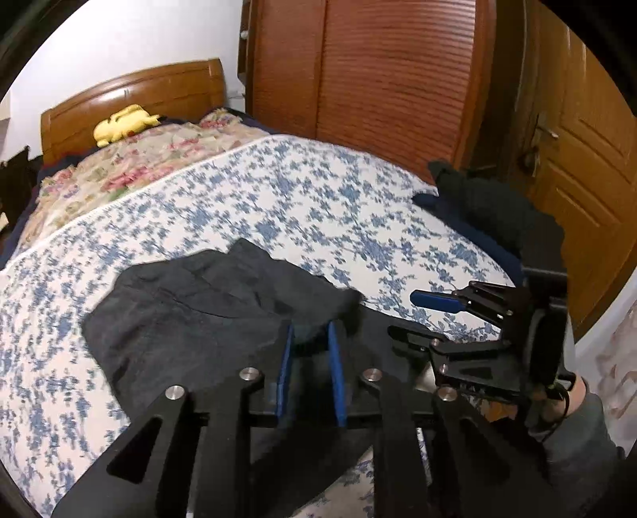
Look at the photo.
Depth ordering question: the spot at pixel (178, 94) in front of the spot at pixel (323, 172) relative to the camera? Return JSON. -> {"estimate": false}
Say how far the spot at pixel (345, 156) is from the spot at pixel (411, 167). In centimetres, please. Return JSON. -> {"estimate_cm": 23.1}
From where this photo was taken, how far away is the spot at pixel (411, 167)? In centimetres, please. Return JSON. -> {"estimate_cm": 71.8}
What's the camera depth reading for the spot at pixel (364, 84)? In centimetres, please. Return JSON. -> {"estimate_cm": 68.5}
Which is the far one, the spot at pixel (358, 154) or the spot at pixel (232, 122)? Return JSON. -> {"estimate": "spot at pixel (232, 122)"}
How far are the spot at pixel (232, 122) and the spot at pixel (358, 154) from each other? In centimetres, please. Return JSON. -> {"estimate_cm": 95.2}
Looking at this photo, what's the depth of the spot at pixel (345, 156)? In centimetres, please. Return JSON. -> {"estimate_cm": 67.8}
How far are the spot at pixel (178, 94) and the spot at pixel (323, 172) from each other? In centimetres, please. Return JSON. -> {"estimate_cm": 145.9}
